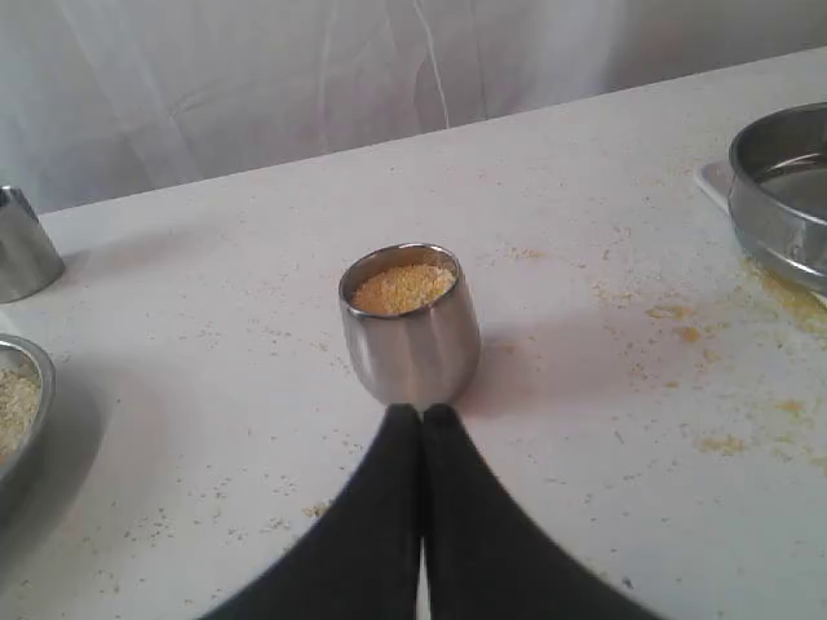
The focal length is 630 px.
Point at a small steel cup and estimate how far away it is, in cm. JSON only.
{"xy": [418, 355], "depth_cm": 31.7}
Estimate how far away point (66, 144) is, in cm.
77.6
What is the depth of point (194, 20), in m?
0.70
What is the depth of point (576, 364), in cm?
36.5
